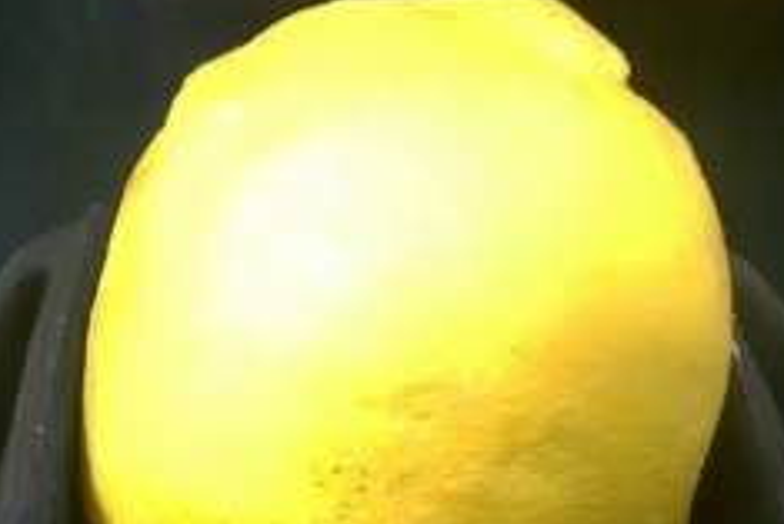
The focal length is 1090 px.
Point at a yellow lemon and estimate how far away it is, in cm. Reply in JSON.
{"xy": [412, 315], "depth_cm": 8.5}
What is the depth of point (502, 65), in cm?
9.6
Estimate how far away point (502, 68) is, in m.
0.10
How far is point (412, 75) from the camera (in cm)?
9.5
